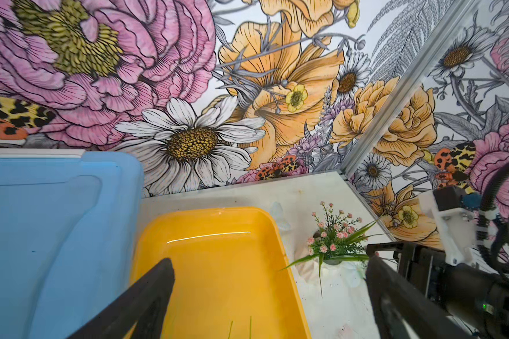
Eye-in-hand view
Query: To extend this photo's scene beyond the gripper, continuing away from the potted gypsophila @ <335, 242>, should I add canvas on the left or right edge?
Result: left
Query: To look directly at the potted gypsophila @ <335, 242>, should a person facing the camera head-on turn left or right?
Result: left
